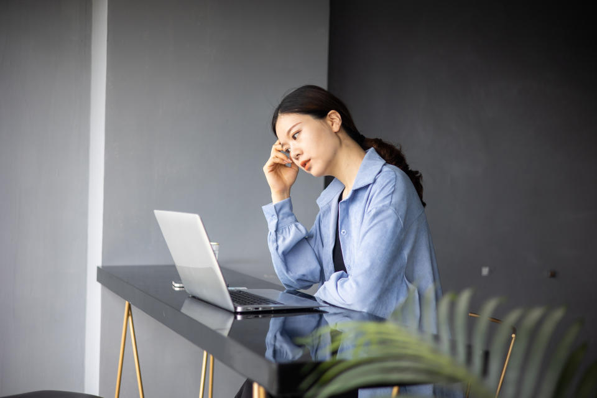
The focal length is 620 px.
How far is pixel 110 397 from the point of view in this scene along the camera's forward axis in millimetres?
2451

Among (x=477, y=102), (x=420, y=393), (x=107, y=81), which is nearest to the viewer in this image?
(x=420, y=393)

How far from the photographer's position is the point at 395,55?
3371mm

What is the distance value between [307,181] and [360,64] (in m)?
0.84

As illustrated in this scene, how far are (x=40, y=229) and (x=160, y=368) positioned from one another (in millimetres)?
773

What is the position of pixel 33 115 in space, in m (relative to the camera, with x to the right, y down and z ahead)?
(-1.11, -0.35, 2.58)

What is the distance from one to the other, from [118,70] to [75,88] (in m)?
0.31

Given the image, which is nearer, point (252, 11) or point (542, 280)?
point (252, 11)

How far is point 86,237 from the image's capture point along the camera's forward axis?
2652 millimetres

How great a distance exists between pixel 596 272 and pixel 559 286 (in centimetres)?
27

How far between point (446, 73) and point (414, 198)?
6.66 ft

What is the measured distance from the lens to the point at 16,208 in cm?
256

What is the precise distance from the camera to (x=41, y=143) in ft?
8.50

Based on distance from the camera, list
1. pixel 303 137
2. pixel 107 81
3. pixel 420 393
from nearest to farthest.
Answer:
pixel 420 393, pixel 303 137, pixel 107 81

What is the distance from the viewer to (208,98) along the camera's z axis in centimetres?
259

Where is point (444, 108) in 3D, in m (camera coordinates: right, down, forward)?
(0.83, -0.52, 3.52)

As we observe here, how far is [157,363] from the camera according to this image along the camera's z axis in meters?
2.48

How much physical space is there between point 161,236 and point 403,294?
4.09 ft

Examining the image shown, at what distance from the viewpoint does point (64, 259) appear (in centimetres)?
262

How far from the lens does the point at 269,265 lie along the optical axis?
2725mm

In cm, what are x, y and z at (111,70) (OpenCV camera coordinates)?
(-73, -50, 242)

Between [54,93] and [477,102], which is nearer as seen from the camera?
[54,93]

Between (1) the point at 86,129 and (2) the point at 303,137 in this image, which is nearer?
(2) the point at 303,137
